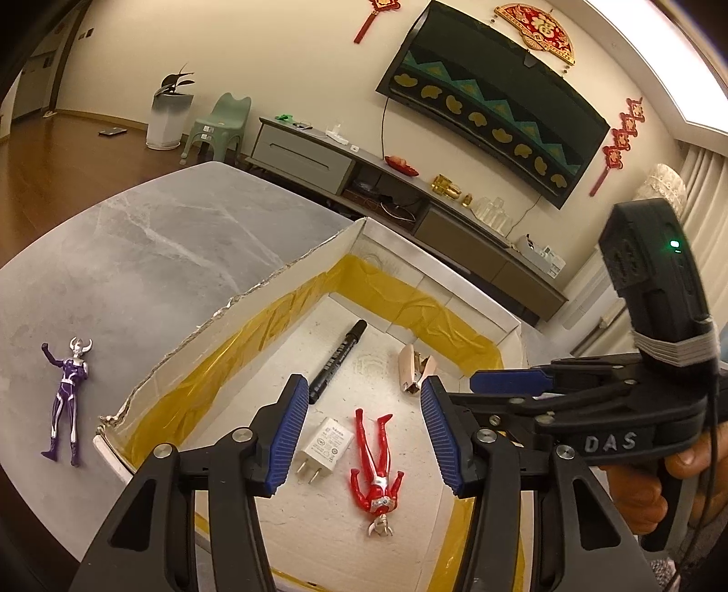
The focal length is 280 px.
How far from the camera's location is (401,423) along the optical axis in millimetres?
273

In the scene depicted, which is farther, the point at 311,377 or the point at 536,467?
the point at 311,377

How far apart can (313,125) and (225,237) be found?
1.629 m

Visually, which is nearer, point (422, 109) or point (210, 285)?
point (210, 285)

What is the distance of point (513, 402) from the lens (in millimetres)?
105

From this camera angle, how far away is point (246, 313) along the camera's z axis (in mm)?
150

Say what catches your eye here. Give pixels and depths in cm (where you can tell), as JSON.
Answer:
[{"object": "white charger", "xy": [324, 444], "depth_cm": 20.0}, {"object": "black marker", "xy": [339, 360], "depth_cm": 28.5}, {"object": "white cardboard box", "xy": [282, 273], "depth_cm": 16.7}, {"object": "pink stapler", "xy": [412, 369], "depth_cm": 30.2}, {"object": "TV cabinet", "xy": [409, 191]}]

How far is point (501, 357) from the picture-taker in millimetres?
295

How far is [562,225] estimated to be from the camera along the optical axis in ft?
5.298

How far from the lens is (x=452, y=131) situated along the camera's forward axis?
144.3cm

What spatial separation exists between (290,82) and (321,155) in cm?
69.6

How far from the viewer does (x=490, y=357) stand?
31.4cm

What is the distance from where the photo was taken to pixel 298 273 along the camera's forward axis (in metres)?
0.196

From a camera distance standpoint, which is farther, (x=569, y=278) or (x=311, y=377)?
(x=569, y=278)

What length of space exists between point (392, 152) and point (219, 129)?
3.675 ft

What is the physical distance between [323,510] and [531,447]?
0.554 feet

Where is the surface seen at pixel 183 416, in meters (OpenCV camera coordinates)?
(-0.109, 0.065, 0.134)

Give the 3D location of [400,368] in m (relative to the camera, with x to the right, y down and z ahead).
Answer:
(0.043, 0.069, 0.322)
